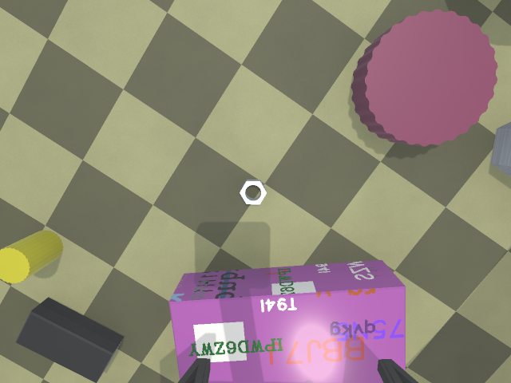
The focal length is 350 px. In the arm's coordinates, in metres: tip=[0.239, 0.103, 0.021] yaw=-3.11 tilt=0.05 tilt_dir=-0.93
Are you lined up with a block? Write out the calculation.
Block: pixel (69, 339)
Going straight down, the gripper lands at: (286, 309)
Error right in the picture ≈ -0.120 m
Error up in the picture ≈ -0.031 m
Picture right, in the arm's axes = (cos(yaw), sin(yaw)) = (cos(-3.11), sin(-3.11)) = (-1.000, -0.032)
Picture up, in the arm's axes = (-sin(yaw), cos(yaw)) = (0.032, -1.000)
Move = error right × picture right + error up × picture up = -0.120 × (-1.000, -0.032) + (-0.031) × (0.032, -1.000) = (0.119, 0.035) m
Goal = tip + move = (0.239, 0.103) + (0.119, 0.035) = (0.358, 0.138) m
Length of the move = √(0.119² + 0.035²) = 0.124 m
Lined up (within 0.02 m)? 0.124 ≥ 0.02, so no
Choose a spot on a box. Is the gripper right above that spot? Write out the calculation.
Box: pixel (291, 322)
Going straight down, the gripper lands at: (286, 309)
Error right in the picture ≈ 0.002 m
Error up in the picture ≈ -0.007 m
Picture right, in the arm's axes = (cos(yaw), sin(yaw)) = (cos(-3.11), sin(-3.11)) = (-1.000, -0.032)
Picture up, in the arm's axes = (-sin(yaw), cos(yaw)) = (0.032, -1.000)
Move = error right × picture right + error up × picture up = 0.002 × (-1.000, -0.032) + (-0.007) × (0.032, -1.000) = (-0.002, 0.007) m
Goal = tip + move = (0.239, 0.103) + (-0.002, 0.007) = (0.237, 0.110) m
Length of the move = √((-0.002)² + 0.007²) = 0.007 m
Lined up (within 0.02 m)? 0.007 < 0.02, so yes
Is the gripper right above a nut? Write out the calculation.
Nut: pixel (250, 199)
Going straight down, the gripper lands at: (286, 309)
Error right in the picture ≈ -0.019 m
Error up in the picture ≈ 0.049 m
Picture right, in the arm's axes = (cos(yaw), sin(yaw)) = (cos(-3.11), sin(-3.11)) = (-1.000, -0.032)
Picture up, in the arm's axes = (-sin(yaw), cos(yaw)) = (0.032, -1.000)
Move = error right × picture right + error up × picture up = -0.019 × (-1.000, -0.032) + 0.049 × (0.032, -1.000) = (0.021, -0.048) m
Goal = tip + move = (0.239, 0.103) + (0.021, -0.048) = (0.260, 0.055) m
Length of the move = √(0.021² + (-0.048)²) = 0.052 m
Lined up (within 0.02 m)? 0.052 ≥ 0.02, so no
